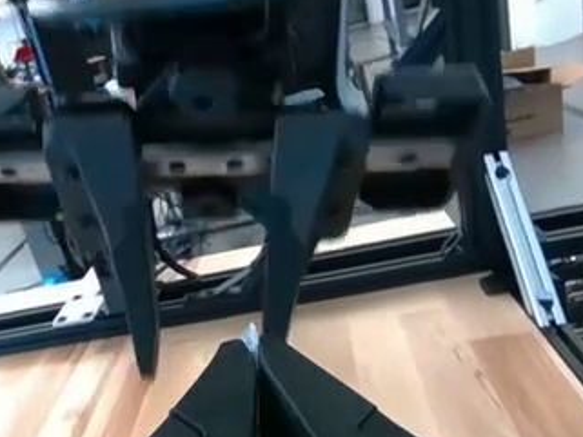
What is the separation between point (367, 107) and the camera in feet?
0.645

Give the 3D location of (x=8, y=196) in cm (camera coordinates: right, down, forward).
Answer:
(-9.9, -0.8, 19.5)

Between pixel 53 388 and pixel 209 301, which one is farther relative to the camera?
pixel 209 301

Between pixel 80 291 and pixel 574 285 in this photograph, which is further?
pixel 80 291

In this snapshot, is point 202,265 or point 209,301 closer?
point 209,301

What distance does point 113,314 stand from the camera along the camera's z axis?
622 millimetres

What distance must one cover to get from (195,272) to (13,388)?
0.798ft

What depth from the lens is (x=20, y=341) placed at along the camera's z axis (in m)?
0.614

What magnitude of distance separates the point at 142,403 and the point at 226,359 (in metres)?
0.432

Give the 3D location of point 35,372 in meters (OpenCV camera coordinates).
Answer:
(-0.264, 0.159, 0.566)

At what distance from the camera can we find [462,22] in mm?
514

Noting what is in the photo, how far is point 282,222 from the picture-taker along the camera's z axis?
0.598 feet

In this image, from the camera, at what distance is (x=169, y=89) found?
189 mm

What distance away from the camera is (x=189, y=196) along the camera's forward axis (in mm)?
207

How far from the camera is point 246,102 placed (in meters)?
0.193

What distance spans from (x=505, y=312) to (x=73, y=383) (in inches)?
15.49

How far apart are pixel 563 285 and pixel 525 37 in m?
4.980
